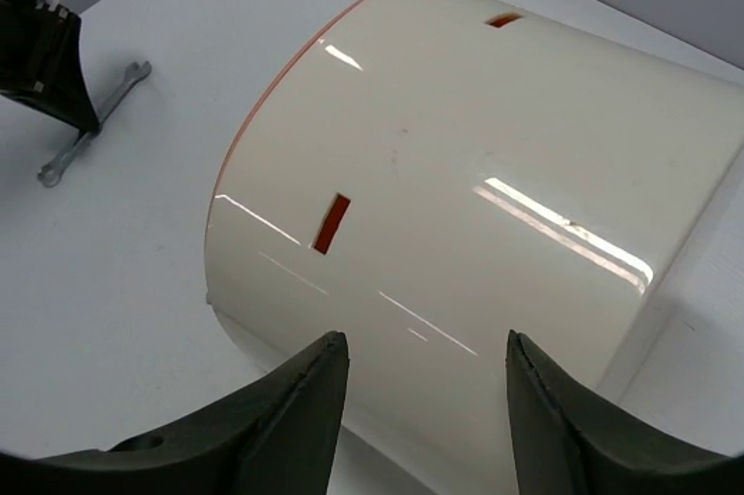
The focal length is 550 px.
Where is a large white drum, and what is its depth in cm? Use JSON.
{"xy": [463, 170], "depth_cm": 18.7}
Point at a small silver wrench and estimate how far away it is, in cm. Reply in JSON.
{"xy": [51, 171], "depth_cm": 59.9}
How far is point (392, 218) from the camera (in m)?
0.19
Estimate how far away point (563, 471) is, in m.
0.08
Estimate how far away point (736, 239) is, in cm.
42.0
